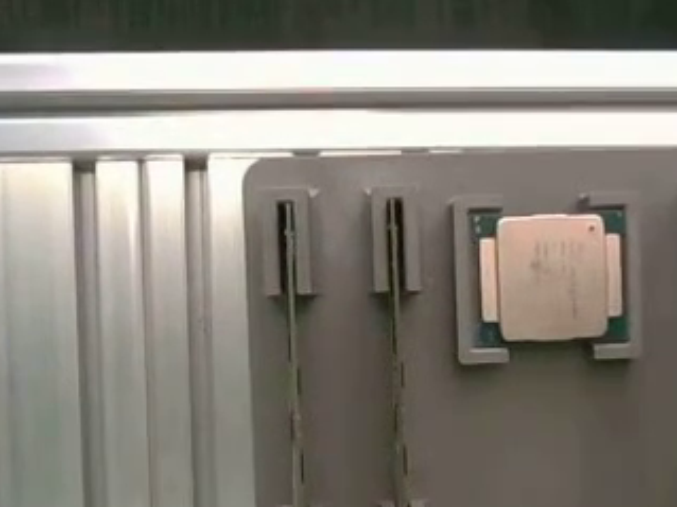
the square silver processor near (550,281) width estimate:
0.044 m.
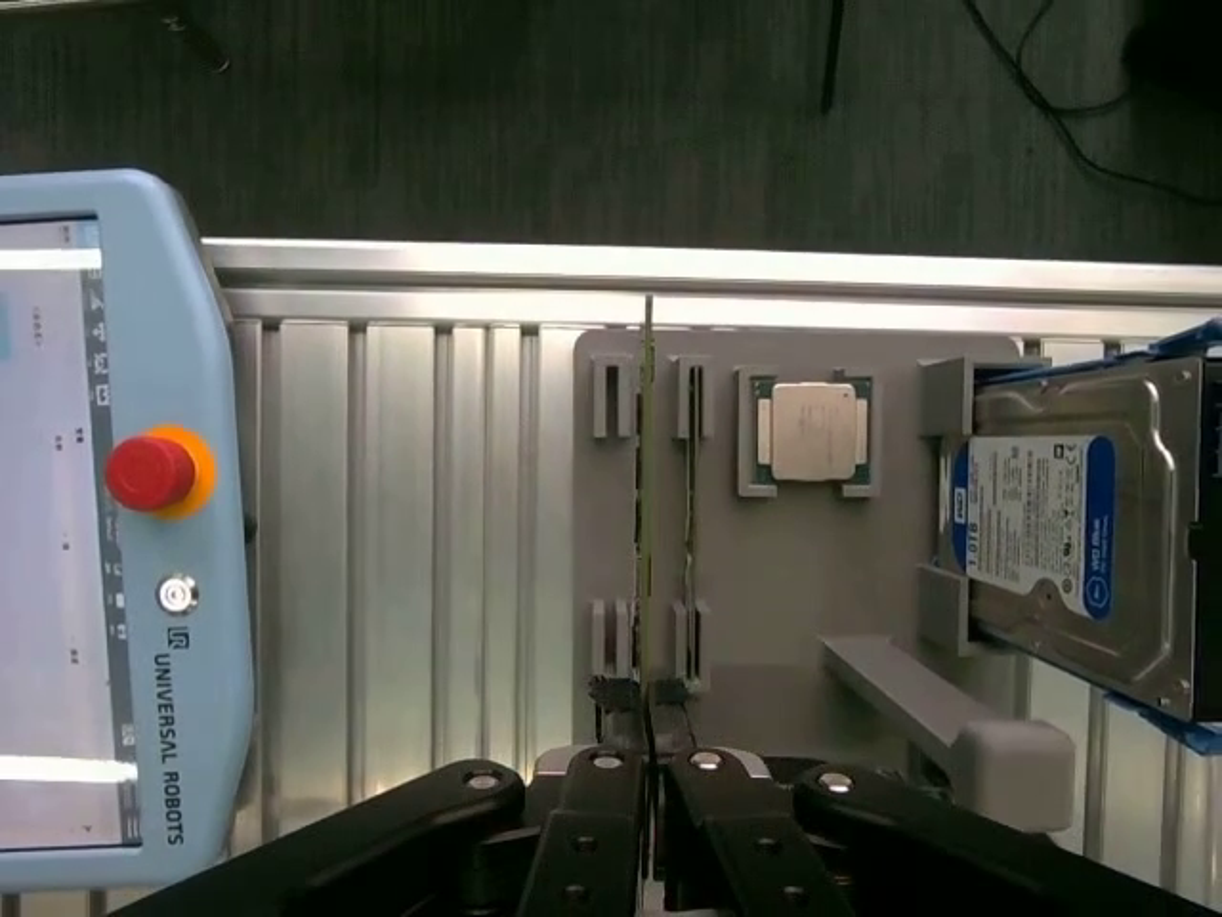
the square silver processor chip near (812,425) width estimate:
0.038 m.
